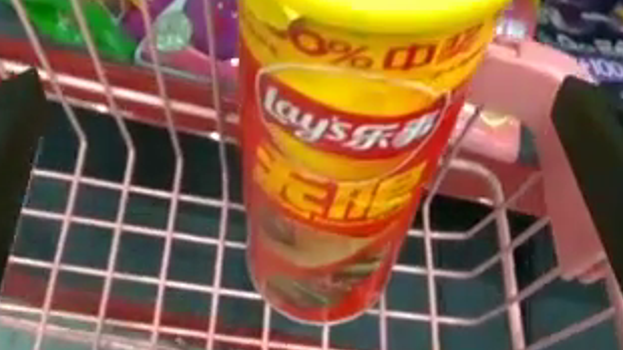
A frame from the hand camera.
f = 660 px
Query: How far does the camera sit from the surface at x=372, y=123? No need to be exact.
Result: Close to 15 centimeters.
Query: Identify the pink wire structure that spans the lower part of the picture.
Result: It is a shopping cart or basket.
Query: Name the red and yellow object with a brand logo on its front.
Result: A canister of Lay's chips
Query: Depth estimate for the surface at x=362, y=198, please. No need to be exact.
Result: Somewhere near 18 centimeters.
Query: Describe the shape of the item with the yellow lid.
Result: It is a tall cylinder.
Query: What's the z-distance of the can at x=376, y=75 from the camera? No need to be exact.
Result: 14 centimeters, roughly.
